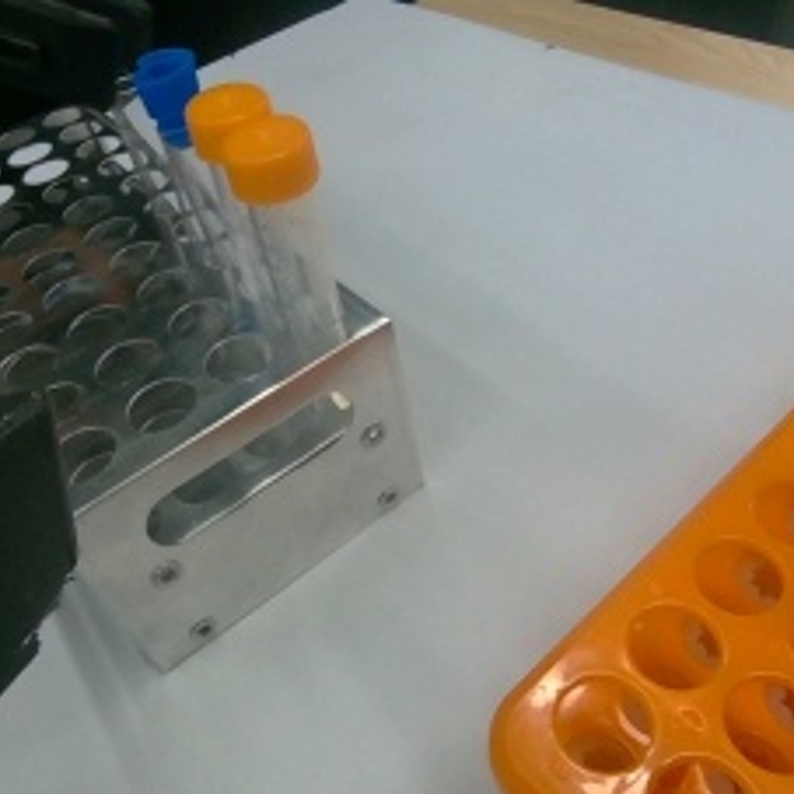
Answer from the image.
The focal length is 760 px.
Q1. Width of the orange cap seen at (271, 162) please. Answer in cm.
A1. Just about 1.8 centimeters.

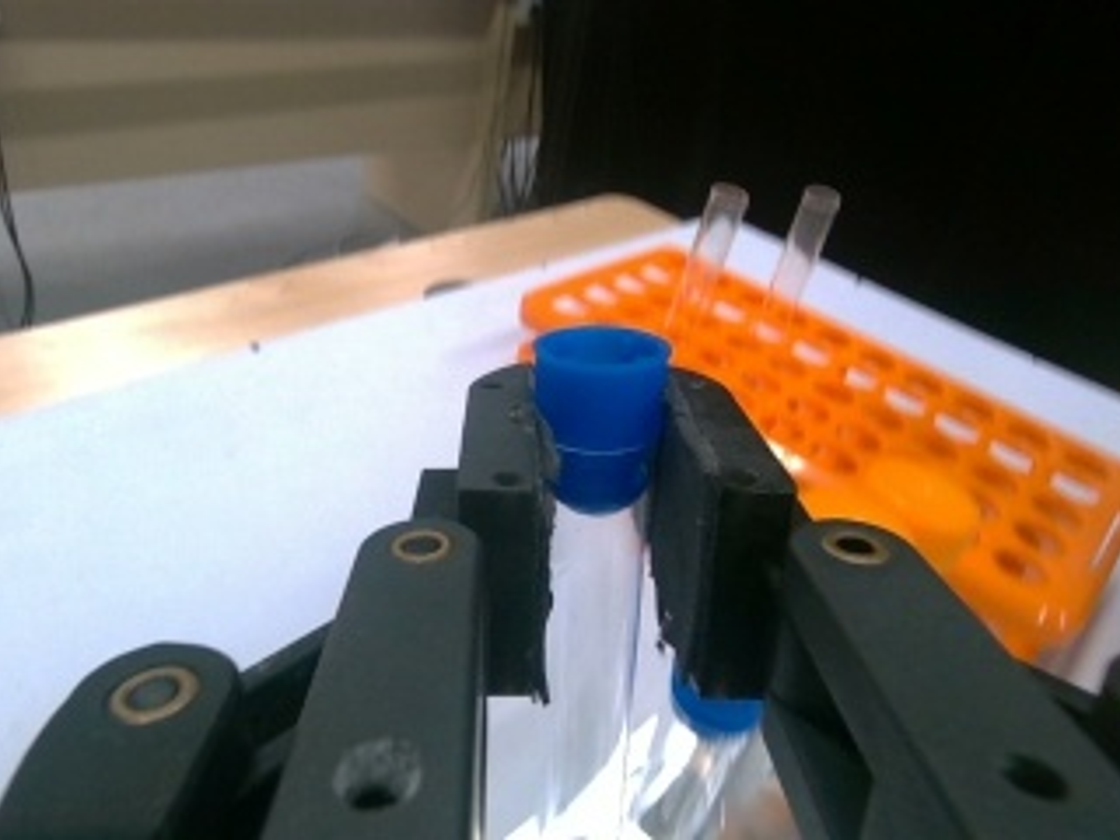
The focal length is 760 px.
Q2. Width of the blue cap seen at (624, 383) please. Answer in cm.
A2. Just about 1.5 centimeters.

